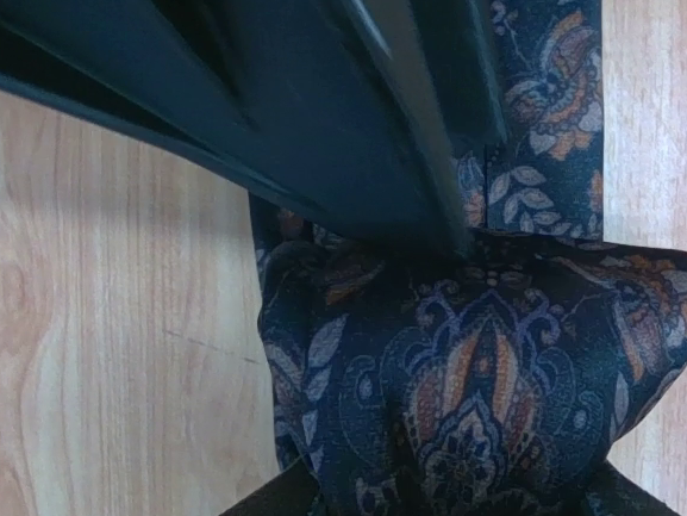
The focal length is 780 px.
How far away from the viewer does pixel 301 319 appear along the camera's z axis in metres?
0.110

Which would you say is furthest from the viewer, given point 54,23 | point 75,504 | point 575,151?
point 75,504

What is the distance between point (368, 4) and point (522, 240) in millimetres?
52

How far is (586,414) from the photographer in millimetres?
99

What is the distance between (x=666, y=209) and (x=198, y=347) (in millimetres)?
98

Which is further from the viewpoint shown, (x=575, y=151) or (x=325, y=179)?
(x=575, y=151)

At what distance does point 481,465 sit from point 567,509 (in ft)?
0.046

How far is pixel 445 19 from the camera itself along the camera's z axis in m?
0.112

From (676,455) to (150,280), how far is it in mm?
112

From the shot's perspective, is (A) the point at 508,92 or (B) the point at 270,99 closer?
(B) the point at 270,99

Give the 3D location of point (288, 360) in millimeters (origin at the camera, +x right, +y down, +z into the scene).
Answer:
(-7, 14, 108)

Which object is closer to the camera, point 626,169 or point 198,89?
point 198,89

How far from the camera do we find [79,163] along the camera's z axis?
16.9cm

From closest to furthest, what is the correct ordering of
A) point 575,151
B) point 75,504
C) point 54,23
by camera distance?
1. point 54,23
2. point 575,151
3. point 75,504

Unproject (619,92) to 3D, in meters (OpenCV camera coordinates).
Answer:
(0.054, -0.032, 0.148)

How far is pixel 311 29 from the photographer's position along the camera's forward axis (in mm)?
85

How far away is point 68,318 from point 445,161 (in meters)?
0.097

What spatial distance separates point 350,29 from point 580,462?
6.2cm

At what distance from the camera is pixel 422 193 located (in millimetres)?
105

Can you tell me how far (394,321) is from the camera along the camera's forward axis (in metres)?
0.105

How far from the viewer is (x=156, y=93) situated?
9.9cm

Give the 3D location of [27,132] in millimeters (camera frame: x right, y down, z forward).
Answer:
(-63, -25, 171)

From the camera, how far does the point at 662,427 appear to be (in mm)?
144
